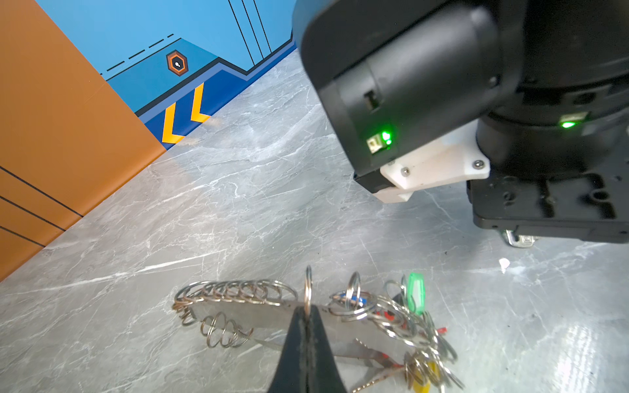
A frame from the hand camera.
Which has the larger depth value, the spot at pixel [159, 221] or the spot at pixel [249, 251]? Format: JSON

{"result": "spot at pixel [159, 221]"}

What's the depth of the spot at pixel [564, 252] in this frame in centimetres? Format: JSON

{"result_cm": 18.7}

Depth to the spot at pixel [232, 34], please. (in centimetres) Format: JSON

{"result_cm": 55.8}

Say the depth of the spot at pixel [140, 311]. (in centimetres) Format: JSON

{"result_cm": 26.1}

How far away from the viewer does the spot at pixel [246, 75] sit in centimetres? Format: JSON

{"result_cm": 62.0}

Please determine how far apart the spot at pixel [564, 252] and the spot at pixel [232, 34] are. (in centimetres) Format: JSON

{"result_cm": 69.2}

Tell me how far into the scene the spot at pixel [227, 267] sits, measured from the camera. (in centimetres) Format: JSON

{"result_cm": 26.5}

